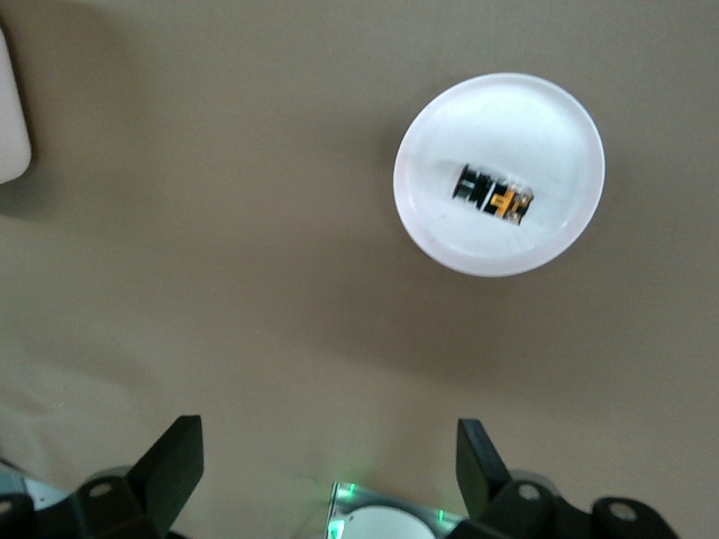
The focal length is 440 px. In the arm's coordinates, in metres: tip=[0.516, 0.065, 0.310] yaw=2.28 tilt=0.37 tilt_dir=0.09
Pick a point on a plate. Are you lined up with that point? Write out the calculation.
Plate: pixel (449, 236)
Going straight down, the gripper lands at: (414, 211)
Error right in the picture ~ 0.035 m
Error up in the picture ~ -0.025 m
Picture right, in the arm's axes = (cos(yaw), sin(yaw)) = (cos(2.28), sin(2.28)) = (-0.651, 0.759)
Picture up, in the arm's axes = (-sin(yaw), cos(yaw)) = (-0.759, -0.651)
Move = error right * picture right + error up * picture up = 0.035 * (-0.651, 0.759) + (-0.025) * (-0.759, -0.651) = (-0.004, 0.043) m
New position = tip + move = (0.516, 0.065) + (-0.004, 0.043) = (0.512, 0.108) m
Length of the move = sqrt((-0.004)**2 + 0.043**2) = 0.043 m
Lined up (within 0.02 m)? 0.043 >= 0.02, so no
